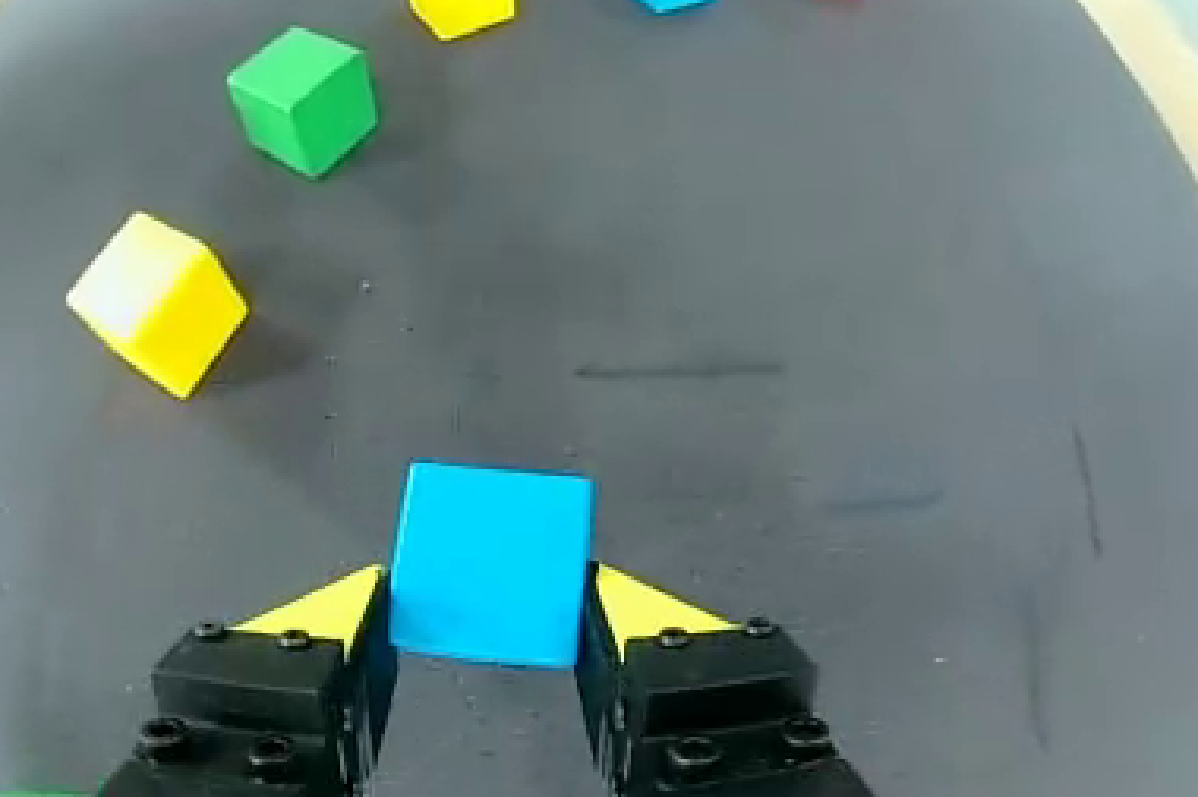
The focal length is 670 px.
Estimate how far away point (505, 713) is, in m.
0.121
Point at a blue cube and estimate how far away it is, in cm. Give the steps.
Location: (493, 562)
Edges: (392, 555), (583, 575)
Size in the image = √((583 − 392)² + (575 − 555)²) = 192 px
Real size ≈ 3.0 cm
Distance = focal length × real size ÷ size in the image = 670 × 3.0 ÷ 192 = 10.5 cm
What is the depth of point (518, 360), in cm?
16.1
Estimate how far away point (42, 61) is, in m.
0.242
